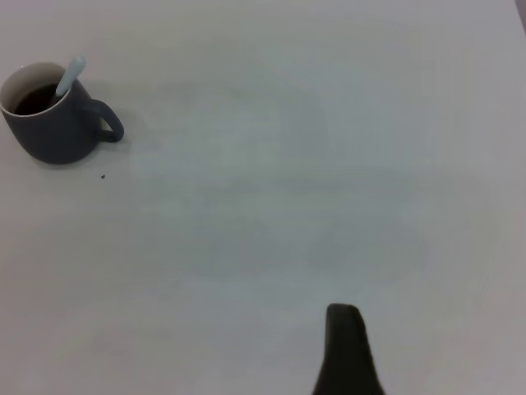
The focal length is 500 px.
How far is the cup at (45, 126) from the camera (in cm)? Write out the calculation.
Real size: about 9.6 cm
Endpoints: (24, 148), (83, 89)
Size in pixels = sqrt((83 - 24)^2 + (148 - 89)^2) = 83 px
Distance = focal length * real size / size in pixels = 500 * 9.6 / 83 = 57.8 cm
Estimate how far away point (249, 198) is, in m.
0.56
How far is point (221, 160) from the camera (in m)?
0.59
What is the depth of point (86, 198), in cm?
56.9
